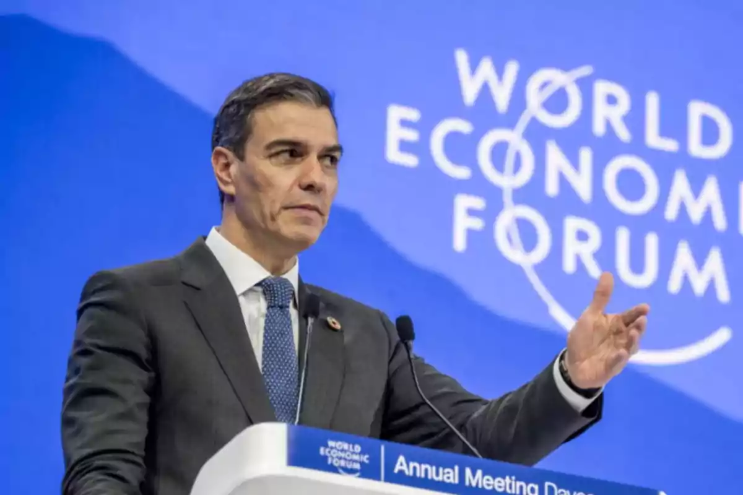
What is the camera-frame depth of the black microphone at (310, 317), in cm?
517.6
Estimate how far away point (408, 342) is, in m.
4.855
